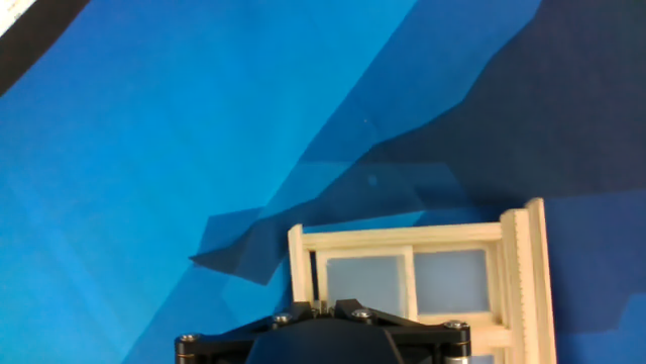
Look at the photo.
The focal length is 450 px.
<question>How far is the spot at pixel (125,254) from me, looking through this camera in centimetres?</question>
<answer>30.5 cm, roughly.</answer>
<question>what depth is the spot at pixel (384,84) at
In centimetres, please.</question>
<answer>It's 29.4 cm away.</answer>
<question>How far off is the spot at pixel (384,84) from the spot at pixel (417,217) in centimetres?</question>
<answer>About 8.9 cm.</answer>
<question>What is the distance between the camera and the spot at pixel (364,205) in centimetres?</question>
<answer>Somewhere near 29.7 cm.</answer>
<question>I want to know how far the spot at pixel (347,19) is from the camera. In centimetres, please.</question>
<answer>Depth: 29.3 cm.</answer>
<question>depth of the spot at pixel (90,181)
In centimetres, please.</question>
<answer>30.5 cm.</answer>
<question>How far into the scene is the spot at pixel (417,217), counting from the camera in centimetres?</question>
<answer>Its depth is about 29.6 cm.</answer>
